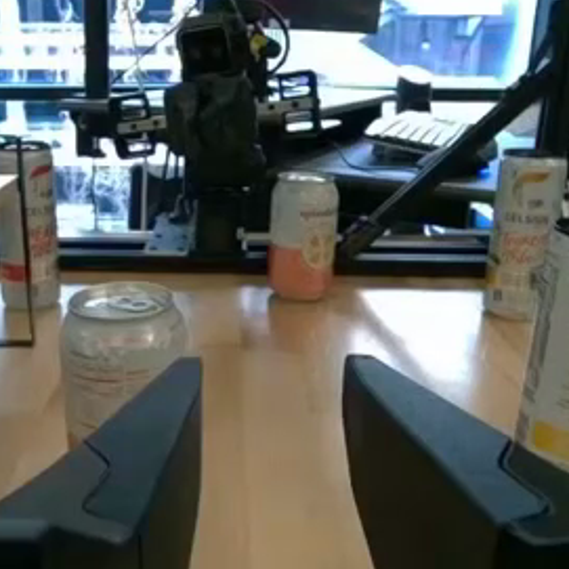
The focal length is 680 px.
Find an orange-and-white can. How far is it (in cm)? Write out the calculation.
Location: (305, 206)
Edge pixels: (300, 299), (306, 173)
Size in the image = √((306 − 300)² + (299 − 173)²) = 126 px
True size ≈ 12.5 cm
Depth = focal length × true size / size in the image = 680 × 12.5 / 126 = 67.5 cm
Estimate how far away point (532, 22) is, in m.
3.404
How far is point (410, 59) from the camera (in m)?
3.435
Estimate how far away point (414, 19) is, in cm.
337.7
